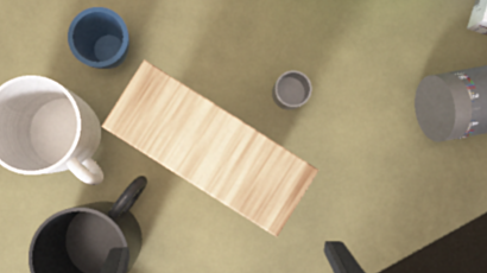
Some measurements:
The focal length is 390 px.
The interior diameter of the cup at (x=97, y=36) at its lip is 5 centimetres.
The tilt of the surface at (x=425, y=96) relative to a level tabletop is 90°.
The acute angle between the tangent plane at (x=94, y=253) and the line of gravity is 90°.
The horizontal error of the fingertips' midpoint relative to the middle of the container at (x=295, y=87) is 13 centimetres.
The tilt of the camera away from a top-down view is 7°.
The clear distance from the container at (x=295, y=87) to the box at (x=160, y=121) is 6 centimetres.
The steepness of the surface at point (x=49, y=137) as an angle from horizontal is 0°.
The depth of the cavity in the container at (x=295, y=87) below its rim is 2 centimetres.
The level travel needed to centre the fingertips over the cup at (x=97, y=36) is 18 centimetres.
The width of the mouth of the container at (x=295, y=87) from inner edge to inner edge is 3 centimetres.
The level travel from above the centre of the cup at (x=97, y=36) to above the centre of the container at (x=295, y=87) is 19 centimetres.
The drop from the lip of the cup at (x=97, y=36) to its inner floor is 4 centimetres.
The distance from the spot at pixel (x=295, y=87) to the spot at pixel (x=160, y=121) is 22 centimetres.
